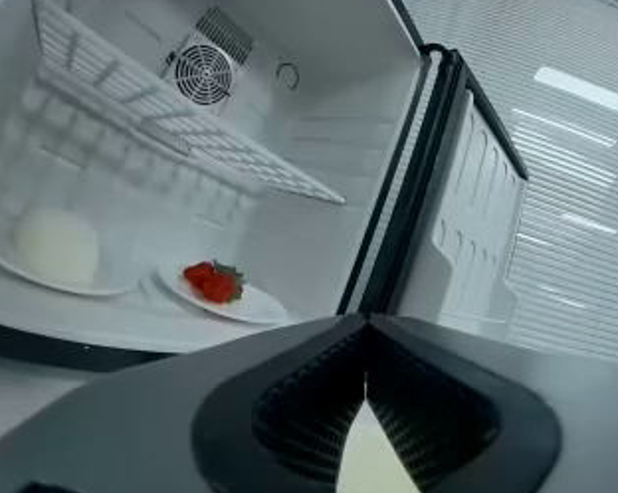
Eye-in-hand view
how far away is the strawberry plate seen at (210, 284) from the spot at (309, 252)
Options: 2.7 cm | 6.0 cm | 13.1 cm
13.1 cm
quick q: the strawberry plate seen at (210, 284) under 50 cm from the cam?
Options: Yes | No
Yes
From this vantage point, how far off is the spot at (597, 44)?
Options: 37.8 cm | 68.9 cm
68.9 cm
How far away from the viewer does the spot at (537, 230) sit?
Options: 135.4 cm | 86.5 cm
86.5 cm
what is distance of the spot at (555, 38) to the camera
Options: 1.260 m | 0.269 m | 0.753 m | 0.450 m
0.753 m
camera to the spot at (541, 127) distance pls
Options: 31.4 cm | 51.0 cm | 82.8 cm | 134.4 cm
82.8 cm
